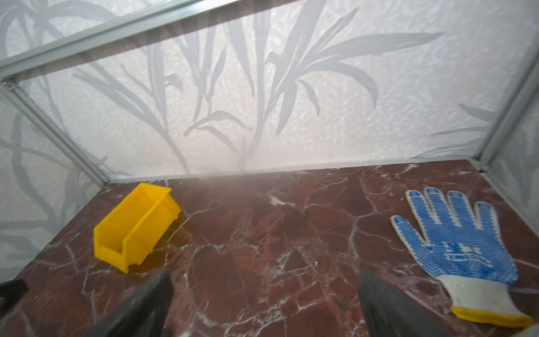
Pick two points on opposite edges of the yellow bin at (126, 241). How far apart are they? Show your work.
Real span ≈ 13.8 cm
Edges: (117, 206), (155, 244)
Apparent span = √((155 - 117)² + (244 - 206)²) = 54 px
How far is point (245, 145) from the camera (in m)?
0.56
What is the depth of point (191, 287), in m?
0.37
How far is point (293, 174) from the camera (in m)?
0.52
